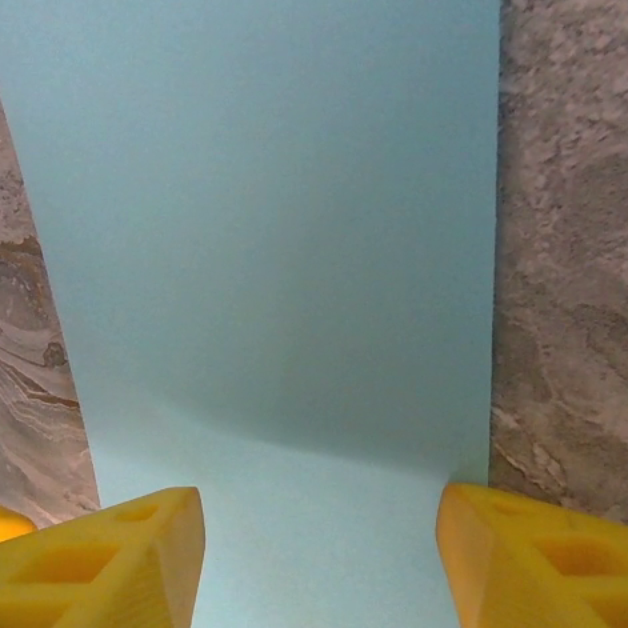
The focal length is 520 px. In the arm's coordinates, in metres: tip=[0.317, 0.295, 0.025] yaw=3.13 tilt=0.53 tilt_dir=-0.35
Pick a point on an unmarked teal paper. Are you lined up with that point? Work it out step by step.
Unmarked teal paper: pixel (259, 171)
Going straight down, the gripper lands at: (350, 482)
Gap right in the image ≈ -0.016 m
Gap up in the image ≈ 0.059 m
Image right, in the arm's axes = (cos(yaw), sin(yaw)) = (cos(3.13), sin(3.13)) = (-1.000, 0.012)
Image up, in the arm's axes = (-sin(yaw), cos(yaw)) = (-0.012, -1.000)
Move = gap right * image right + gap up * image up = -0.016 * (-1.000, 0.012) + 0.059 * (-0.012, -1.000) = (0.015, -0.059) m
New position = tip + move = (0.317, 0.295) + (0.015, -0.059) = (0.332, 0.236) m
Distance to move = sqrt(0.015^2 + (-0.059)^2) = 0.061 m
Lined up (within 0.02 m)? 0.061 >= 0.02, so no
